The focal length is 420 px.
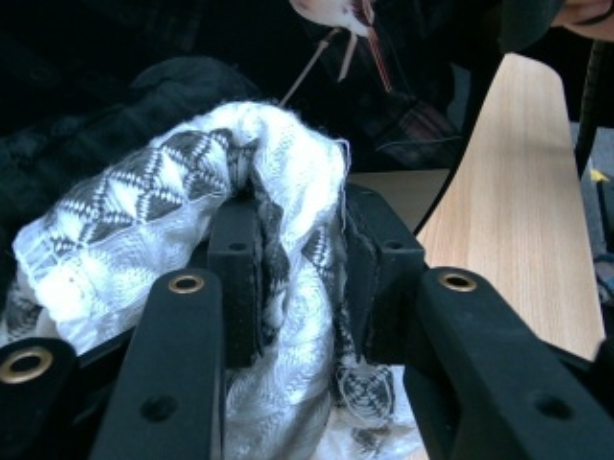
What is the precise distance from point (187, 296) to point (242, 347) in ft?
0.065

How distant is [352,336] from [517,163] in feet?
0.957

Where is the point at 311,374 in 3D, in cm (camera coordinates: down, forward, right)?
(2.8, 8.2, 0.1)

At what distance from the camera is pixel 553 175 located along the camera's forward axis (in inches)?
12.92

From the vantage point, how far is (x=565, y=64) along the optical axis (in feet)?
1.432

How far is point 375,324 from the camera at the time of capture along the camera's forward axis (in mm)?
80

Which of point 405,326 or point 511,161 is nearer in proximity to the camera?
point 405,326

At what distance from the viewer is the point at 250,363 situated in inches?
3.10

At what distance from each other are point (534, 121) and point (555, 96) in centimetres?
5.4

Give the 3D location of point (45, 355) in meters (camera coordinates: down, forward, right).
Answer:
(0.018, 0.057, -0.038)

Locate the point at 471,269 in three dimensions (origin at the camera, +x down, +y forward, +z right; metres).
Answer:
(0.024, 0.258, 0.097)

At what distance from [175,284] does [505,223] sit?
27.0 centimetres

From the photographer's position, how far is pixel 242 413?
0.265 ft

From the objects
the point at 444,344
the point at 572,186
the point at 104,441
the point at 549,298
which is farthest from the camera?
the point at 572,186

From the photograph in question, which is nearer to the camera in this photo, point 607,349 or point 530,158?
point 607,349

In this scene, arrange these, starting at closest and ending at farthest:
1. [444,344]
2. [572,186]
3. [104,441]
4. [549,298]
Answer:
[104,441]
[444,344]
[549,298]
[572,186]

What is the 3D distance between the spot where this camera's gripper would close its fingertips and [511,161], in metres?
0.274

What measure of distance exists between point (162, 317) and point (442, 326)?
0.043 meters

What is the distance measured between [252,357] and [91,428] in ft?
0.098

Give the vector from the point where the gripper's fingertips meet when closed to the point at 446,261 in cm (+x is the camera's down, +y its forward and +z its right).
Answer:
(2.4, 15.0, 8.8)

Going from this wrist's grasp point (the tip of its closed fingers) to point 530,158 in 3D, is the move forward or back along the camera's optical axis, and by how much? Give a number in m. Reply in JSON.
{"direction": "forward", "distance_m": 0.227}

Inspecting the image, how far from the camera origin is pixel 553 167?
0.333 metres

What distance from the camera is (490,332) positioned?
0.211 ft

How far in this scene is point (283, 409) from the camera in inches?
3.19

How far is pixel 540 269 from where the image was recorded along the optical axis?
271 millimetres

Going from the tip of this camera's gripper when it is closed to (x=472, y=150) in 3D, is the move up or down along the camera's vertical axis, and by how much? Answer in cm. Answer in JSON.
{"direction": "up", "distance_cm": 5.5}

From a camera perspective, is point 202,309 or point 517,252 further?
point 517,252
